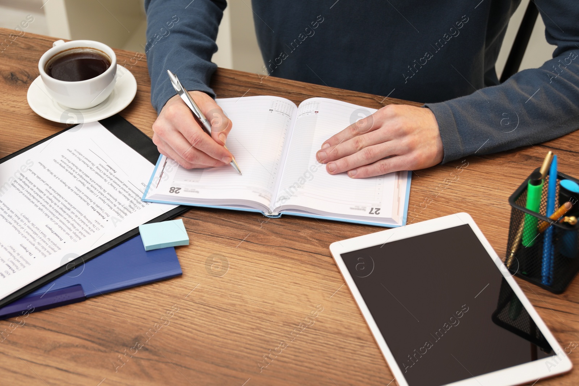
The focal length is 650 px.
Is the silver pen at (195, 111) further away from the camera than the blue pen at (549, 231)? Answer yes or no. yes
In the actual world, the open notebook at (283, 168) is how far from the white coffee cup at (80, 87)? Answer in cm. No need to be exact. 27 cm
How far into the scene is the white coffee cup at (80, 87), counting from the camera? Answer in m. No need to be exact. 0.78 m
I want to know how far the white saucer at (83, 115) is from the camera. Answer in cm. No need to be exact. 81 cm
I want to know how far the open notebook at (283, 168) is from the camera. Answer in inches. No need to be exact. 30 in
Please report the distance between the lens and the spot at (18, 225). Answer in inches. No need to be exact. 27 in
